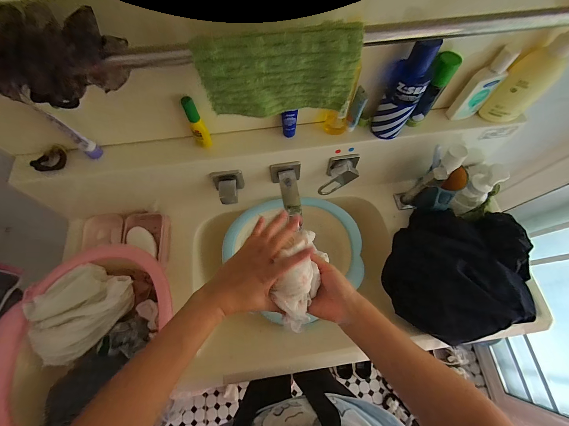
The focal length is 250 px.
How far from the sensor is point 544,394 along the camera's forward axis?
35.71 inches

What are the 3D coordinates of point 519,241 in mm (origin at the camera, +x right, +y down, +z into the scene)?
(461, 57, 486)

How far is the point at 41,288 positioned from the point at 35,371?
0.426 ft

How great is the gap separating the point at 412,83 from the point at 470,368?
1439mm

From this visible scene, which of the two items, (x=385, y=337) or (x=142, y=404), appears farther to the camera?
(x=385, y=337)

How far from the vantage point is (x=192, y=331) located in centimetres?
29.6

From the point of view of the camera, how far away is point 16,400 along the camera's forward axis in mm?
370

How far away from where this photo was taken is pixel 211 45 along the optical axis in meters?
0.245

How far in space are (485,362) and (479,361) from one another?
26mm

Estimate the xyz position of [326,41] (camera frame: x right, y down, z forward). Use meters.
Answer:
(0.043, -0.177, 0.255)

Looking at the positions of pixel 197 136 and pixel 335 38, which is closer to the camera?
pixel 335 38

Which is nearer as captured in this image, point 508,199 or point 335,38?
point 335,38

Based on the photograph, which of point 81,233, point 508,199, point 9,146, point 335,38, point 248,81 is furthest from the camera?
point 508,199

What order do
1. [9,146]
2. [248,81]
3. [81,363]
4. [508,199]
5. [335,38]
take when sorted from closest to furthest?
[335,38]
[248,81]
[81,363]
[9,146]
[508,199]

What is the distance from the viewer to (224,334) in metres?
0.673

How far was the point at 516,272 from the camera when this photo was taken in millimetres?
467

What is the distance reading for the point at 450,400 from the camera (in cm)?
27.7

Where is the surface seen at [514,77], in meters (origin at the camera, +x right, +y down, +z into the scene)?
(0.378, -0.223, 0.408)

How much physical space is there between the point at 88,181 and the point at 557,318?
1.928 metres

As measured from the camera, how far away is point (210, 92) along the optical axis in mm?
296

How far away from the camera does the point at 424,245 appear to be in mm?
508

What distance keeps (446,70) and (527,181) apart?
88.4 centimetres

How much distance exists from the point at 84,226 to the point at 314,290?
20.34 inches
